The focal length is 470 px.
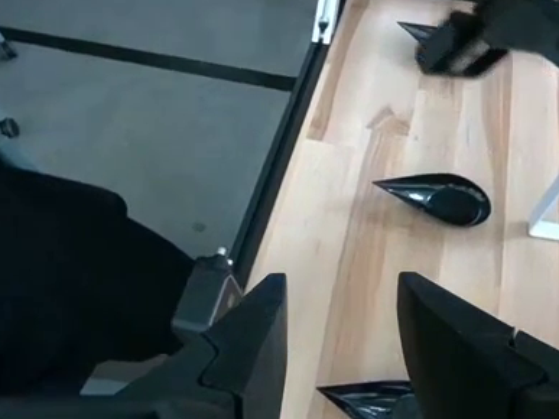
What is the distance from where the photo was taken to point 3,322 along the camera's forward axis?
0.549 metres

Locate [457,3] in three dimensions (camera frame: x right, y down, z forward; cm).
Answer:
(19.7, -22.8, 51.2)

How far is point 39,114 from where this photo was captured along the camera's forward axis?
1.565m

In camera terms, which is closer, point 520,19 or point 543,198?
point 520,19

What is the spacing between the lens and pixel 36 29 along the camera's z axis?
1.798 meters

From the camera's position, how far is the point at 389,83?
0.455 meters

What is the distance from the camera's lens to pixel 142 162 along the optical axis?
4.723 ft

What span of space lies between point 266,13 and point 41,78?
2.692ft

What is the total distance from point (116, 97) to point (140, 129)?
0.582 ft

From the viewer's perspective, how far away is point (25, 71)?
1.677 m

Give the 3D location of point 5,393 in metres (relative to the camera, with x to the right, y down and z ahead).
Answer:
(-0.329, 0.222, 0.581)

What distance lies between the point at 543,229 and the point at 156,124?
132.7 cm

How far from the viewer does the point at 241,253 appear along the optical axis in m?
0.369

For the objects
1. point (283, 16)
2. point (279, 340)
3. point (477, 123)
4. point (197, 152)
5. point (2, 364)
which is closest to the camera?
point (279, 340)

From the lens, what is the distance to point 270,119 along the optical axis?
4.908 feet

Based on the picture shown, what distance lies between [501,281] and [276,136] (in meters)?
0.224

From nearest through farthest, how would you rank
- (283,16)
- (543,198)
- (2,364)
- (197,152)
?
1. (543,198)
2. (2,364)
3. (197,152)
4. (283,16)

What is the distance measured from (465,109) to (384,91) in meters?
0.077

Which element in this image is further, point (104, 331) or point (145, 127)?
point (145, 127)

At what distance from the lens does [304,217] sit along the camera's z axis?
0.382 meters

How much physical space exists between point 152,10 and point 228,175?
0.845 metres

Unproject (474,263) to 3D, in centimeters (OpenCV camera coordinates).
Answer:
(14.9, 4.1, 35.0)
